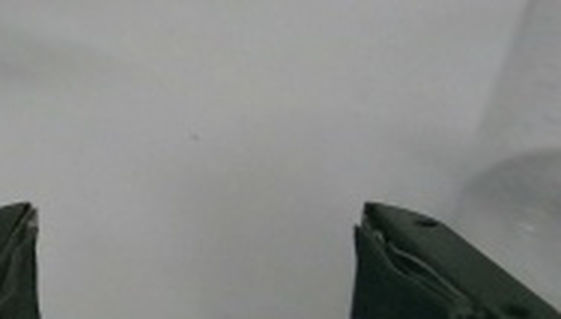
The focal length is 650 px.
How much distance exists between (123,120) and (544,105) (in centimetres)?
11.6

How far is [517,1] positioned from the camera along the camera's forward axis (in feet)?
0.774

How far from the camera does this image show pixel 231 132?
0.183m

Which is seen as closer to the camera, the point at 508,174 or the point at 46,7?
the point at 508,174

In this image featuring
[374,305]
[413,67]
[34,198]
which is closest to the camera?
[374,305]

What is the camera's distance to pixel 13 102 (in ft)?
0.611

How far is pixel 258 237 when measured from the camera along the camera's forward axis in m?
0.157

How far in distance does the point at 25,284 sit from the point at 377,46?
15.6cm

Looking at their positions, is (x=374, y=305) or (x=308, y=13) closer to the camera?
(x=374, y=305)

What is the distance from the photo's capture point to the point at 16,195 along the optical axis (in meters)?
0.161

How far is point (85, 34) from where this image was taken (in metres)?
0.213

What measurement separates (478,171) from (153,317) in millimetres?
91

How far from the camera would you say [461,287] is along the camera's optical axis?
0.077 metres

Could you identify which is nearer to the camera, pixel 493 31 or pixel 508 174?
pixel 508 174

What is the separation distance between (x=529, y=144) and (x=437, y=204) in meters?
0.034

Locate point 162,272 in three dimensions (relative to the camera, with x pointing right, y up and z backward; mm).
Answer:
(-27, -26, -148)

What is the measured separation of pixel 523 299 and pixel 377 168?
0.333ft

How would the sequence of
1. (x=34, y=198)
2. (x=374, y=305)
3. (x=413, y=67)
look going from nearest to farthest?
(x=374, y=305) → (x=34, y=198) → (x=413, y=67)

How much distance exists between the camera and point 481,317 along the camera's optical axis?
0.073m

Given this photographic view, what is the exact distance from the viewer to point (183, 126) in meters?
0.183

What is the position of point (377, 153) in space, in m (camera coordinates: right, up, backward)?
(0.024, 0.001, -0.180)

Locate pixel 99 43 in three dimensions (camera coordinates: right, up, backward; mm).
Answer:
(-59, 38, -210)
